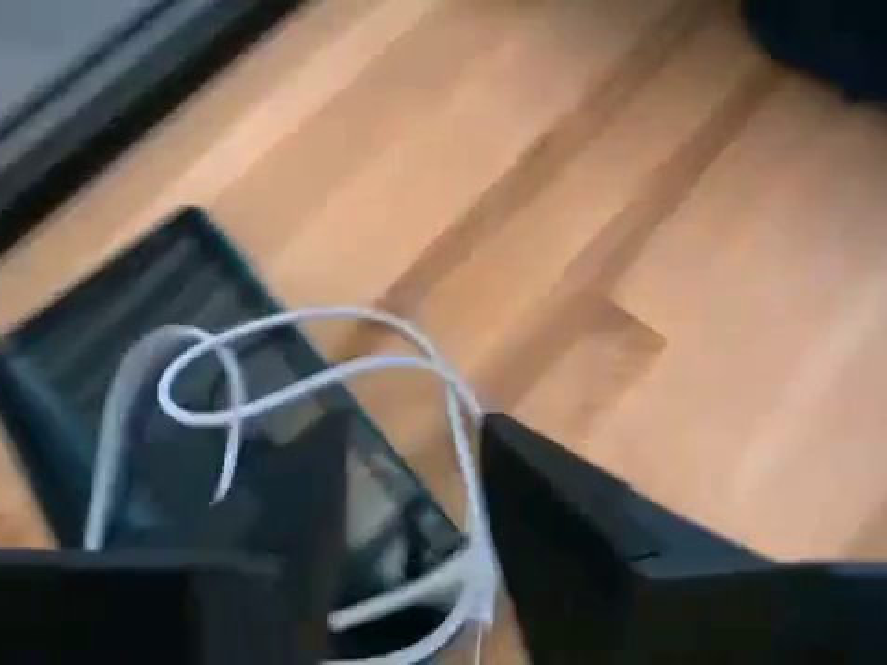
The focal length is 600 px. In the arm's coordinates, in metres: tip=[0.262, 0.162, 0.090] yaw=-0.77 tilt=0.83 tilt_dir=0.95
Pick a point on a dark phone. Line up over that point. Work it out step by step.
Dark phone: pixel (137, 396)
Where the gripper would land: (442, 530)
Gap right in the image ≈ -0.116 m
Gap up in the image ≈ 0.053 m
Image right, in the arm's axes = (cos(yaw), sin(yaw)) = (cos(-0.77), sin(-0.77)) = (0.718, -0.696)
Image up, in the arm's axes = (-sin(yaw), cos(yaw)) = (0.696, 0.718)
Move = gap right × image right + gap up × image up = -0.116 × (0.718, -0.696) + 0.053 × (0.696, 0.718) = (-0.046, 0.119) m
New position = tip + move = (0.262, 0.162) + (-0.046, 0.119) = (0.216, 0.281) m
Length of the move = √((-0.046)² + 0.119²) = 0.128 m
Lined up before moving (within 0.02 m)? 0.128 ≥ 0.02, so no
